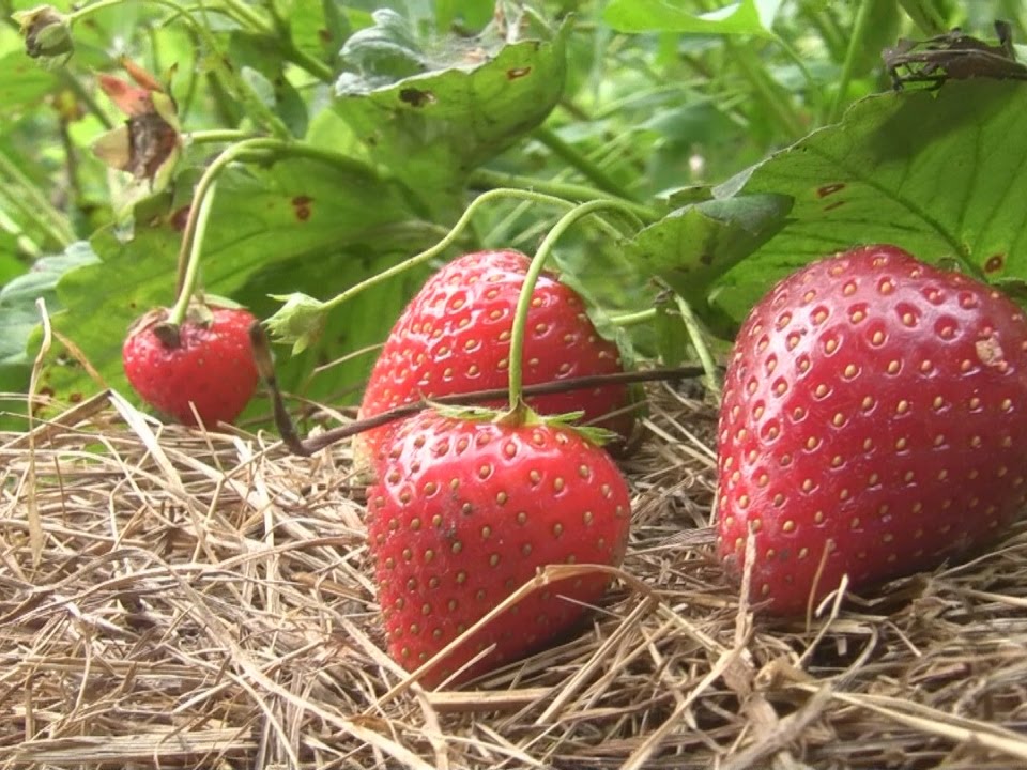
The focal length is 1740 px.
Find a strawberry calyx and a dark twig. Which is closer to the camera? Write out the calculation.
Strawberry calyx: at (527, 419), depth: about 20.0 cm
Dark twig: at (420, 405), depth: about 22.1 cm
Depths: 20.0 < 22.1
Closer: strawberry calyx
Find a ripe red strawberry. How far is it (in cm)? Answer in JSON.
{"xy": [879, 424], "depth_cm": 19.0}
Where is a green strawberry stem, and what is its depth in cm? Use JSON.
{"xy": [316, 308], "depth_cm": 20.9}
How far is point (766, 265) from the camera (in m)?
0.23
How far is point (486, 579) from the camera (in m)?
0.20
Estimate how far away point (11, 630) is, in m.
0.22
